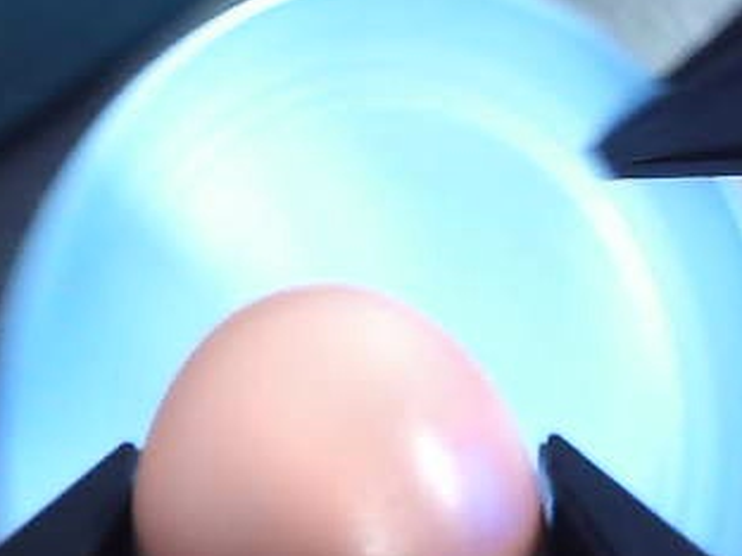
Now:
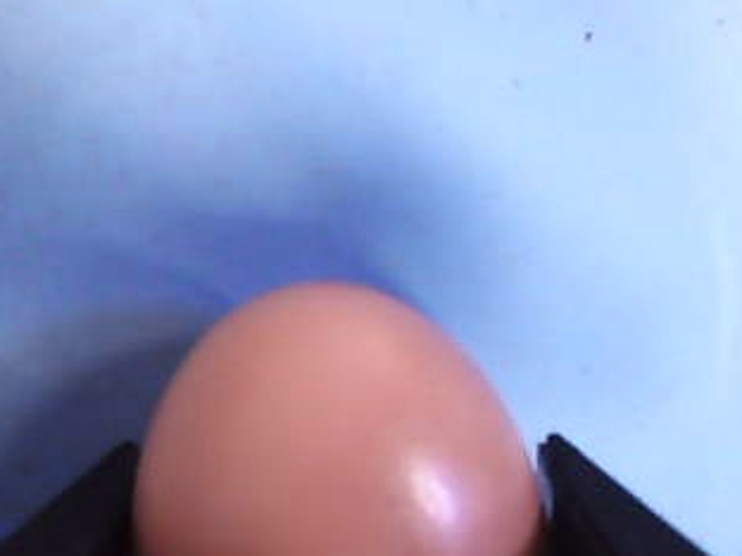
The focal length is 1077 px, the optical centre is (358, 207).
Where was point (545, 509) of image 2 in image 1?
on the gripper
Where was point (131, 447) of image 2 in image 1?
on the gripper
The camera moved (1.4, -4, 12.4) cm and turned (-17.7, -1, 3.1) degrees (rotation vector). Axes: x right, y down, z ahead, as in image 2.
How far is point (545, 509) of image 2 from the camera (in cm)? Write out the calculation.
Same point in image 1: it moves with the camera, so can't triangulate
Depth by eye ≈ 11.0 cm
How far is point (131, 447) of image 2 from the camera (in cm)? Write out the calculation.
Same point in image 1: it moves with the camera, so can't triangulate
Depth by eye ≈ 12.2 cm
